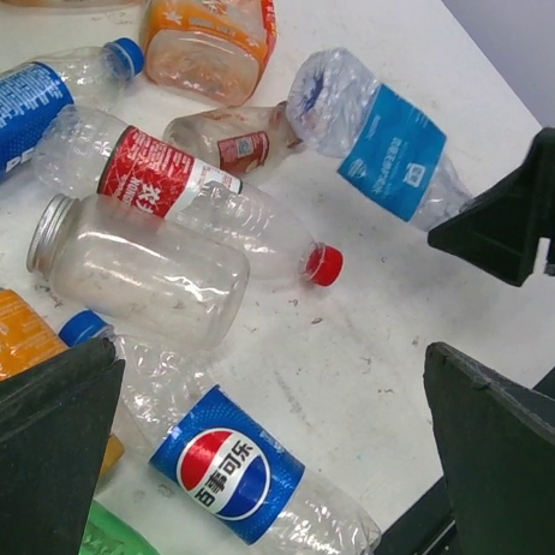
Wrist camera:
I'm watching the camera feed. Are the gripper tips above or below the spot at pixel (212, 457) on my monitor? above
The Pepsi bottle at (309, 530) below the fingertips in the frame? yes
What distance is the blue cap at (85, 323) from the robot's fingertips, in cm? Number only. 20.7
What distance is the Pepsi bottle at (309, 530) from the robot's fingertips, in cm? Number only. 19.1
